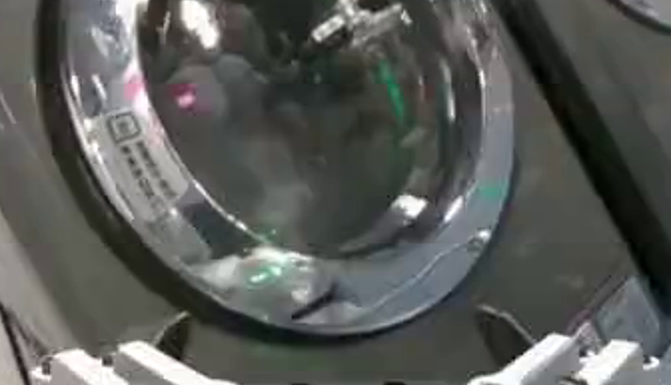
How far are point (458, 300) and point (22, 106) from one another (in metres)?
0.485

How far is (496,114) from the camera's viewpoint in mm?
768

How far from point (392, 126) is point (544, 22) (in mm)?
287

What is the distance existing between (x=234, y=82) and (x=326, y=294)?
0.243 meters

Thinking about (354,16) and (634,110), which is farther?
(634,110)

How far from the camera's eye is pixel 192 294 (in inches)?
23.23

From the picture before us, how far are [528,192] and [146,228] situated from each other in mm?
482

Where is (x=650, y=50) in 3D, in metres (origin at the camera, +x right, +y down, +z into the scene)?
(0.455, -0.207, 0.967)

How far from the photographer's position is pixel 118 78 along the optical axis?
55.9 cm

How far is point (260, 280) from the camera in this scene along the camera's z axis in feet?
2.025

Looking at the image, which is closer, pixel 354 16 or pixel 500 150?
pixel 354 16

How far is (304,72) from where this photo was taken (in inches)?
28.84

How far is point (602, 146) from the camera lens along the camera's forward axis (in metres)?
0.910

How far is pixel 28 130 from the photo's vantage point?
55.8 cm

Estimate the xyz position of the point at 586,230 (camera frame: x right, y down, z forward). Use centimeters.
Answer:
(32.0, 4.8, 86.2)

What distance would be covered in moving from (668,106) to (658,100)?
2.2 centimetres

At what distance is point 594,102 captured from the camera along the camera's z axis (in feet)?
2.943

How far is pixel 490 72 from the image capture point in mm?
776

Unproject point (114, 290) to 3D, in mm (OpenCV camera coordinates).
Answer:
(-194, 85, 573)

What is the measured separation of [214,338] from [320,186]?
206 millimetres
